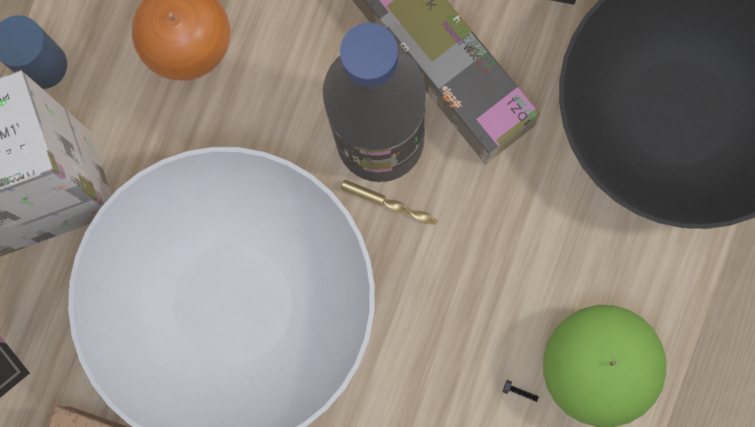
I want the one farther from the camera, the bottle @ (376, 104) or the spot at (349, 421). Reply in plain English.
=> Given the bottle @ (376, 104) and the spot at (349, 421), the farther one from the lens is the spot at (349, 421).
I want the one farther from the camera, the spot at (642, 359) or the spot at (678, 401). Reply in plain English.
=> Given the spot at (642, 359) and the spot at (678, 401), the farther one from the lens is the spot at (678, 401).
I want the one farther from the camera, the bowl @ (666, 108) or the spot at (711, 355). Reply in plain English.
=> Given the bowl @ (666, 108) and the spot at (711, 355), the farther one from the lens is the spot at (711, 355).
Not the pixel distance, the real one: how far is the spot at (133, 180) from the spot at (324, 54)? Reply in plain English.
=> distance from the spot at (133, 180) to the spot at (324, 54) is roughly 16.3 cm
What distance separates the spot at (133, 180) from the camera? Reply in plain English.
=> Looking through the camera, the spot at (133, 180) is about 89.5 cm away.
